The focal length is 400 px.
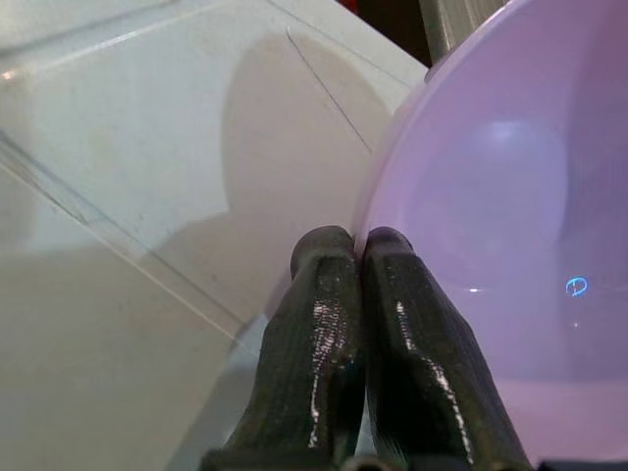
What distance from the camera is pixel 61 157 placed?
9.0 cm

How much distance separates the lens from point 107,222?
91 millimetres

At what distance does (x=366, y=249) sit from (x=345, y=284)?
1.7 cm

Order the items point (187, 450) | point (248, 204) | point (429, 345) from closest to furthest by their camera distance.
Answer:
point (429, 345) < point (187, 450) < point (248, 204)

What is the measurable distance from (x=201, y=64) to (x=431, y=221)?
0.09 metres

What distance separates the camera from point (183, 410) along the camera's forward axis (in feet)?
0.29

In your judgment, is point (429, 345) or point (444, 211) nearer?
point (429, 345)

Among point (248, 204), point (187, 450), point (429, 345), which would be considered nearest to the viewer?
point (429, 345)

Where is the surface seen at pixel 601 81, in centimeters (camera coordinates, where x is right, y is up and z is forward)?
(8.6, 4.4, 11.9)

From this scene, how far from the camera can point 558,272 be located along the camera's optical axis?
0.14m

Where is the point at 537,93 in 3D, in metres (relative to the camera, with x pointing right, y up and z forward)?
(0.067, 0.041, 0.118)

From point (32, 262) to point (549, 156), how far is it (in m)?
0.15

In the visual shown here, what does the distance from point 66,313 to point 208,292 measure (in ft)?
0.10

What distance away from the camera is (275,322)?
66mm

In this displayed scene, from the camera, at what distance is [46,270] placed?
8.1 centimetres

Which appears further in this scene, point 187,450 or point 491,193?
point 491,193

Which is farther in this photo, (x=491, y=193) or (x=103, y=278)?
(x=491, y=193)

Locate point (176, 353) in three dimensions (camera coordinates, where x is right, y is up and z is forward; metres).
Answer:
(-0.031, -0.028, 0.091)

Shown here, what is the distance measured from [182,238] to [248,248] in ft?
0.06

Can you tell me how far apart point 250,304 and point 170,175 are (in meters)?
0.04

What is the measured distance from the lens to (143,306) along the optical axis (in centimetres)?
9.0

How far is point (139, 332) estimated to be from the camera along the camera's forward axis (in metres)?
0.09

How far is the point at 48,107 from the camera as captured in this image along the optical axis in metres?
0.09
